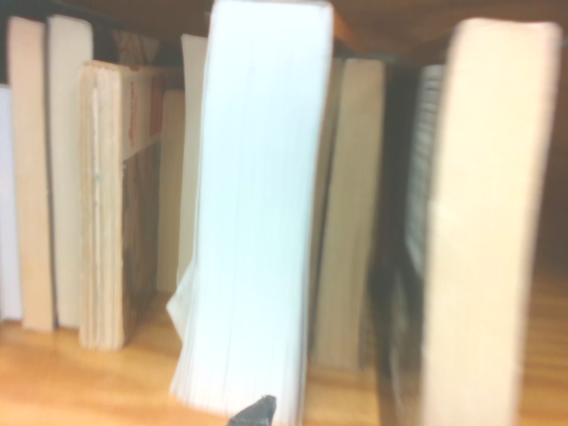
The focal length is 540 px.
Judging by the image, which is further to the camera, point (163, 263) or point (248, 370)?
point (163, 263)

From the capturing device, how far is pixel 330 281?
0.706 feet

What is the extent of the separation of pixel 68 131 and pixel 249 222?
0.10 m

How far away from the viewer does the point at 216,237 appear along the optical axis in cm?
16.9

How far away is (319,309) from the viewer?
218 mm

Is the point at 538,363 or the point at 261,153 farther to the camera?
the point at 538,363

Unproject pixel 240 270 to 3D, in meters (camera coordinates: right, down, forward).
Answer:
(-0.014, 0.020, 0.171)

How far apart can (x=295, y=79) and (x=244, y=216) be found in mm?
44

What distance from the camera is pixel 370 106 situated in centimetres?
20.0

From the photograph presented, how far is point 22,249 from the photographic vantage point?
0.741 feet

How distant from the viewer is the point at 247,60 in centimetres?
15.6

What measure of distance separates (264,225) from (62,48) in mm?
113

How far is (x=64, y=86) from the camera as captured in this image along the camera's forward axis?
212 mm

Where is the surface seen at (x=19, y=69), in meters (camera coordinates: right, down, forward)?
(-0.102, -0.053, 0.210)

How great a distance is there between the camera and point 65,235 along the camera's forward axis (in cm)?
22.5

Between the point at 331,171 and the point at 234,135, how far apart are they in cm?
5.6

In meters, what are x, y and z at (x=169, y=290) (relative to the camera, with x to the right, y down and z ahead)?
(-0.057, 0.042, 0.268)

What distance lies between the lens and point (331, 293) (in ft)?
0.71

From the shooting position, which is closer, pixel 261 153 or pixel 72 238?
pixel 261 153

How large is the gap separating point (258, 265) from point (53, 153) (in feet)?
0.35

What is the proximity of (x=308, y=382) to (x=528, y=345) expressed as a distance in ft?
0.35
